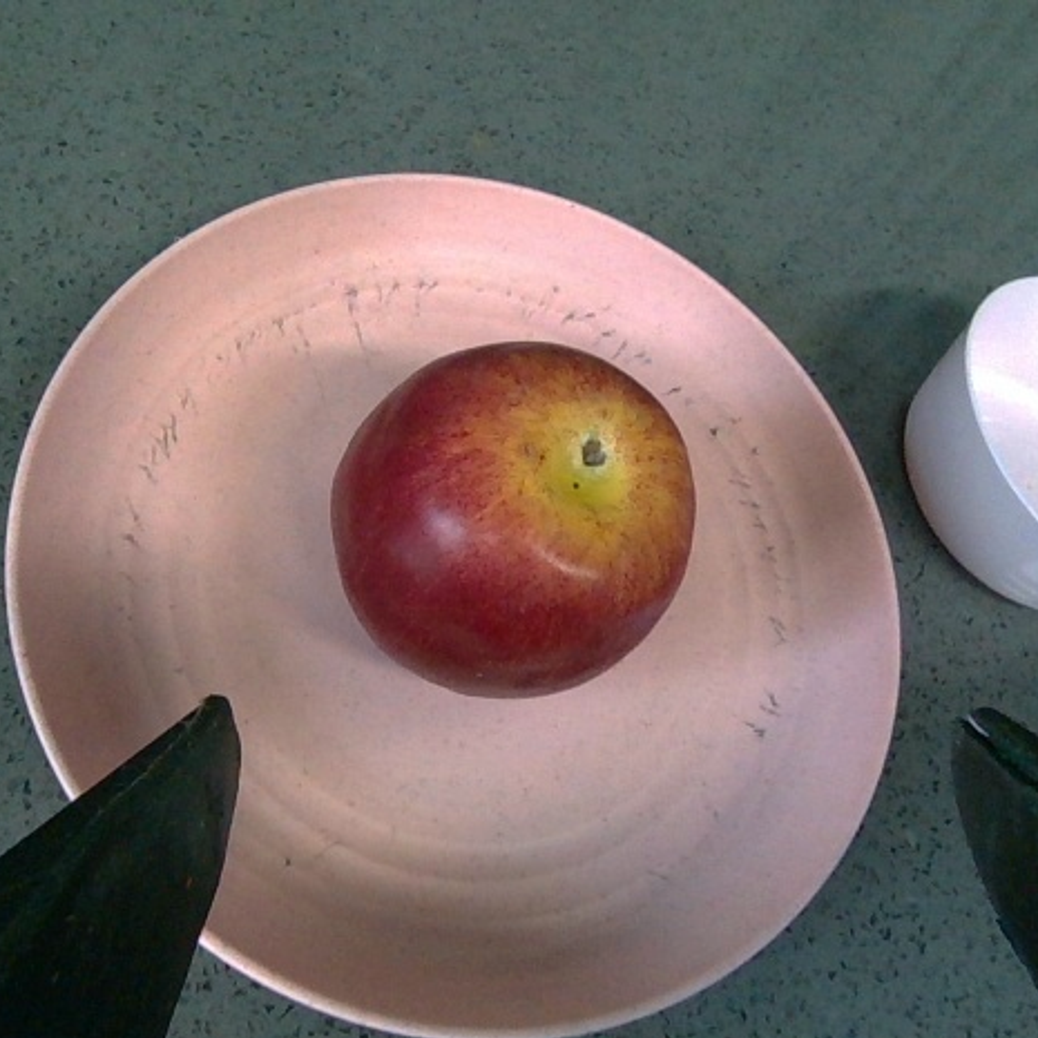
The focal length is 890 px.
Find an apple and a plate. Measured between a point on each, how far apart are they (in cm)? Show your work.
Apple: at (516, 503), depth ~ 16.8 cm
Plate: at (456, 869), depth ~ 20.4 cm
Difference across the image ~ 8.3 cm
Depth difference = 20.4 - 16.8 = 3.6 cm
Distance = sqrt(difference across the image**2 + depth difference**2) = sqrt(8.3**2 + 3.6**2) = 9.0 cm
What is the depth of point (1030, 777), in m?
0.087
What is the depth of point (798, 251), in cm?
33.6
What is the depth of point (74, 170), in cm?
25.7
